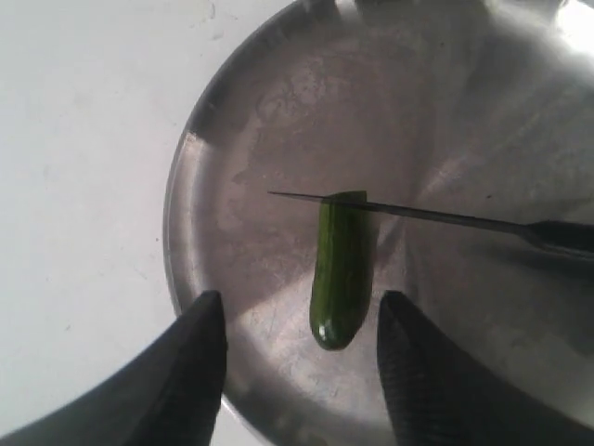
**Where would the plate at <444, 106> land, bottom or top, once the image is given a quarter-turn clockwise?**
bottom

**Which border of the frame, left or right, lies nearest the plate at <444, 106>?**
right

